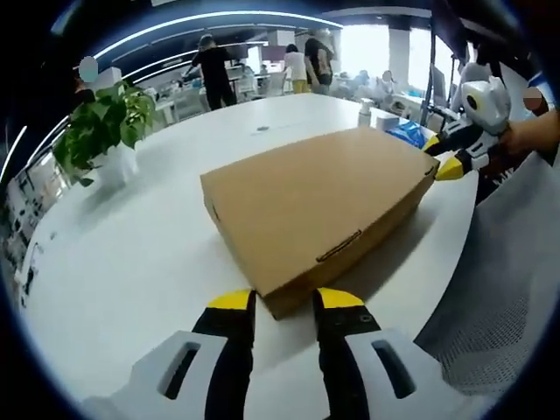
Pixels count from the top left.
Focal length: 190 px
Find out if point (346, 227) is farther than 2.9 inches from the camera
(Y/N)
Y
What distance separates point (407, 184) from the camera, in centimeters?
15.8 centimeters
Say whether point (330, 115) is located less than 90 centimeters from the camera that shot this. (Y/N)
Y
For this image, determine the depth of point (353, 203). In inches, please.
5.5 inches
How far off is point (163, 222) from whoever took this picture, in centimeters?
26.5 centimeters
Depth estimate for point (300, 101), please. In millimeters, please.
876 millimeters
